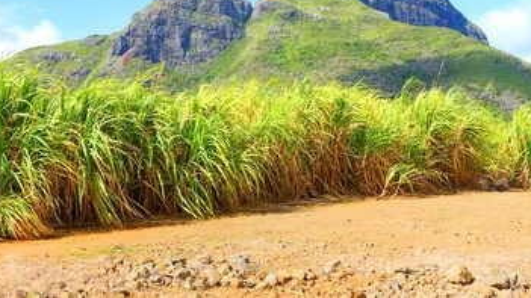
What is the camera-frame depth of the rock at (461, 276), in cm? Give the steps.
Edges: (443, 275), (475, 278)
Real size across the line of sight ≈ 15.3 cm
Size in pixels = √((475 - 443)² + (278 - 275)²) = 32 px
Focal length ≈ 600 px
Distance = focal length × real size / size in pixels = 600 × 15.3 / 32 = 286.9 cm
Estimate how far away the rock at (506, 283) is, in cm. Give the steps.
Edges: (491, 286), (518, 275)
Real size across the line of sight ≈ 14.5 cm
Size in pixels = √((518 - 491)² + (286 - 275)²) = 29 px
Distance = focal length × real size / size in pixels = 600 × 14.5 / 29 = 300.0 cm
